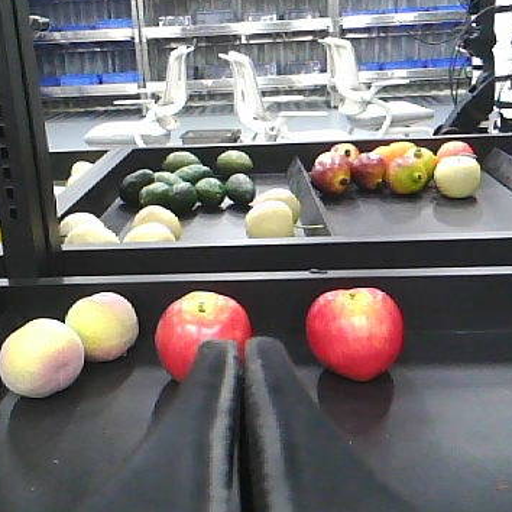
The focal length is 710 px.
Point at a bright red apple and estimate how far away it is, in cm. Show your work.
Location: (368, 169)
Opposite edges: (364, 189), (371, 152)
Apparent size = √((371 − 364)² + (189 − 152)²) = 38 px
True size ≈ 7.5 cm
Depth = focal length × true size / apparent size = 710 × 7.5 / 38 = 140.1 cm
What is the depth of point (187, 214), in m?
1.327
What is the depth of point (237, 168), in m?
1.535
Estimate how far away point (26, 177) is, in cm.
85.6
